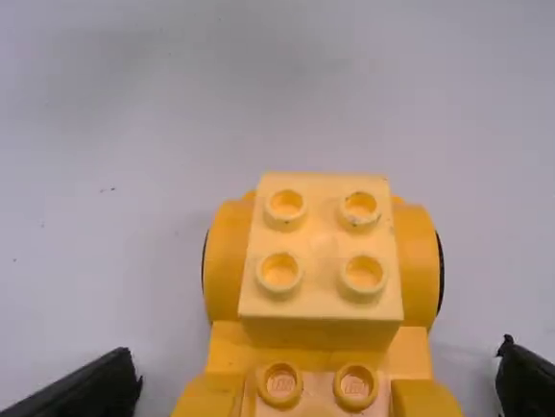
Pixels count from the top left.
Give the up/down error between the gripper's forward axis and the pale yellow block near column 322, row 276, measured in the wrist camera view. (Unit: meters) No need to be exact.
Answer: Up by 0.03 m
